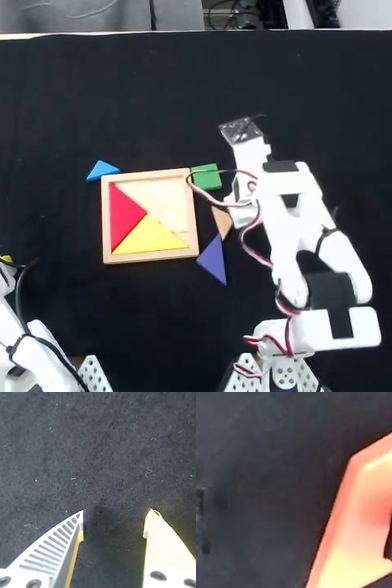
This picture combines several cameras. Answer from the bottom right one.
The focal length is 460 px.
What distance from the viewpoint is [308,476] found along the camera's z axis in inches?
5.10

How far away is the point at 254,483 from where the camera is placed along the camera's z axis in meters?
0.129

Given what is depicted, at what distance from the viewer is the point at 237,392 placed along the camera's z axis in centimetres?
11.7

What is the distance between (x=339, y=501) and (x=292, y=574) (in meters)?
0.029

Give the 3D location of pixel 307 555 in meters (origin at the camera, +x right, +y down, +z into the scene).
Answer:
(0.004, 0.019, 0.141)

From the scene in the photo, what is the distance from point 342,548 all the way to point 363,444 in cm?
3.0

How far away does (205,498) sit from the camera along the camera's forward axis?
12.9cm

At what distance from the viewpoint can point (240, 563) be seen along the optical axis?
0.140m

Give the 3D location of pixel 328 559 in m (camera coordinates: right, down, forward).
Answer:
(0.009, 0.020, 0.135)

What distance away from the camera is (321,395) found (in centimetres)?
12.0

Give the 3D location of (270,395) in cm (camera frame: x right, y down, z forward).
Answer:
(-0.6, -2.5, 11.8)

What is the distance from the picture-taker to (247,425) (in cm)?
12.1

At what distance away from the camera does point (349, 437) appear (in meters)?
0.126

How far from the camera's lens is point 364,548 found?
136mm

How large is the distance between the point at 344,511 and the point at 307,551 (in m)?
0.020

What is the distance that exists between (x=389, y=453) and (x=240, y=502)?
0.043 metres
